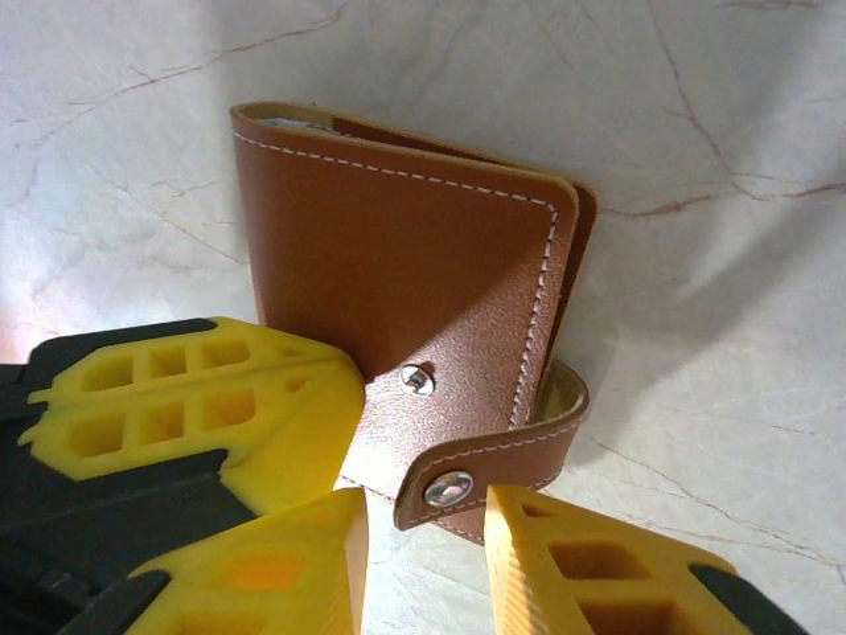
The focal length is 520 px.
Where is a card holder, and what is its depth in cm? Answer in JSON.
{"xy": [413, 252], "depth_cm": 10.1}
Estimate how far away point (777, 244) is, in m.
0.087
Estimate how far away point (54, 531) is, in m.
0.085
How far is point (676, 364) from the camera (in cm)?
10.5
